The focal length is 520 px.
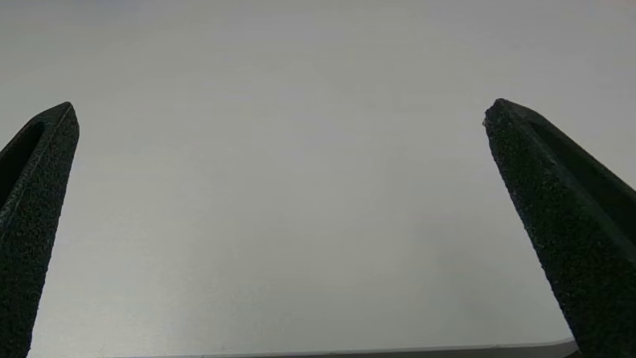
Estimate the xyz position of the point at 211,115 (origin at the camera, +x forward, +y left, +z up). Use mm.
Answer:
(320, 68, 40)

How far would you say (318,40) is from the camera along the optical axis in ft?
1.249

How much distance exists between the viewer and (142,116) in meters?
0.319

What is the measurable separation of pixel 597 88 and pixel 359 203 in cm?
18.1

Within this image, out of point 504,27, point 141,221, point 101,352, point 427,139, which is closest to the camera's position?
point 101,352

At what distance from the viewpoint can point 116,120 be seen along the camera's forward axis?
0.316m

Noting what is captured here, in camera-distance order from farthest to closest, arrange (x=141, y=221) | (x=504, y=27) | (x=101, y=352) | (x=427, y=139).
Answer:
(x=504, y=27), (x=427, y=139), (x=141, y=221), (x=101, y=352)

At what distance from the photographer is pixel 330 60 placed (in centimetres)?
36.4

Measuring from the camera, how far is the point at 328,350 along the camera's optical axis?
0.722 ft

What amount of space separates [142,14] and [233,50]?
0.102m

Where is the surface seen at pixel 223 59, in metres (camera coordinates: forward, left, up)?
(0.363, 0.068, 0.086)

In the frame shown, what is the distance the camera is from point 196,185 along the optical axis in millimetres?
280

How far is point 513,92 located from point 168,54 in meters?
0.237

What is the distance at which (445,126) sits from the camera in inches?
12.47

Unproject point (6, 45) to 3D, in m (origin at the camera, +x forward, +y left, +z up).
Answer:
(0.376, 0.248, 0.105)

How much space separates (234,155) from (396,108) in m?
0.106

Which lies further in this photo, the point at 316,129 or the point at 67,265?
the point at 316,129

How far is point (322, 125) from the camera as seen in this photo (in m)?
0.316

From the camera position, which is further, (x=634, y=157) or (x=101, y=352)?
(x=634, y=157)

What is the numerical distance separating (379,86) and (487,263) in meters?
0.139

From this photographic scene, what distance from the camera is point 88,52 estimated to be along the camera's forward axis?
36.9 cm

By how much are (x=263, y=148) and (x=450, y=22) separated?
192 mm

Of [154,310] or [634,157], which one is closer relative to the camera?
[154,310]
